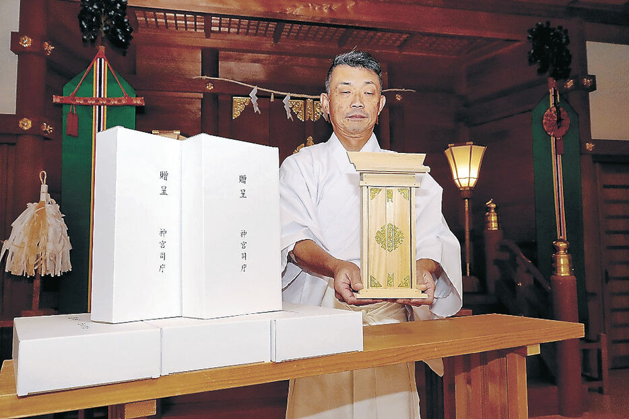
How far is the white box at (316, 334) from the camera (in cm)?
101.9
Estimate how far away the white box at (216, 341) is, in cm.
92.2
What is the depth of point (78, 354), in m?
0.820
